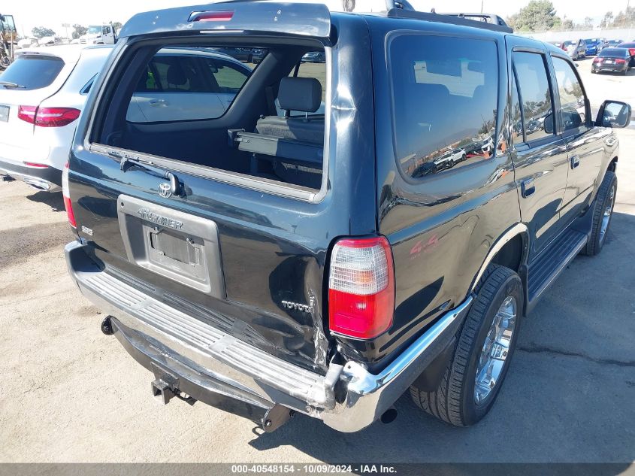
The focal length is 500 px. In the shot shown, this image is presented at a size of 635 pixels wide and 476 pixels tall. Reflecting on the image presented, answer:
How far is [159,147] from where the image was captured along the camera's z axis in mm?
3170

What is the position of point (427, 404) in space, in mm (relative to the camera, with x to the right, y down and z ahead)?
(580, 876, 2623)

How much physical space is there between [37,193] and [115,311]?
5319mm

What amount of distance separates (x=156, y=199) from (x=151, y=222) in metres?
0.12

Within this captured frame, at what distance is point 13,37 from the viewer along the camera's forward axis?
25.8 m

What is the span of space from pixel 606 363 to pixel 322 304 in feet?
8.17

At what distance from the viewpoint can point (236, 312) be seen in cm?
212

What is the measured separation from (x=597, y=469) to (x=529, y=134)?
1809 millimetres

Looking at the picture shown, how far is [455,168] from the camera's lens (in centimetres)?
220

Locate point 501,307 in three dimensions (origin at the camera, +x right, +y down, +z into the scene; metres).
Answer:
(1.01, 0.38, 2.73)

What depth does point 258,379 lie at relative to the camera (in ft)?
6.33

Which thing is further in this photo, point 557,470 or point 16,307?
point 16,307

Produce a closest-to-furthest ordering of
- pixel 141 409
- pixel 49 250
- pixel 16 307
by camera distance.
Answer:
1. pixel 141 409
2. pixel 16 307
3. pixel 49 250

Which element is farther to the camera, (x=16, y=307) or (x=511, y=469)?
(x=16, y=307)

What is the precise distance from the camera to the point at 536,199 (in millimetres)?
2984

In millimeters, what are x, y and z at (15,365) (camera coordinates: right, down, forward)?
(-1954, 826, 3230)

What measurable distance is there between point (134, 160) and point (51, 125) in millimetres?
3652

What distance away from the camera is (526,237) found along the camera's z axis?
116 inches

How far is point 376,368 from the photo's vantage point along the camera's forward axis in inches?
73.7

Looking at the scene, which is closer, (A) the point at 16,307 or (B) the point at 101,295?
(B) the point at 101,295

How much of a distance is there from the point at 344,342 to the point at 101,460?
1.53 m

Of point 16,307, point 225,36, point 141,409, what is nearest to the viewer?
point 225,36

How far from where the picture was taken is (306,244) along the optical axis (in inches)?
70.4
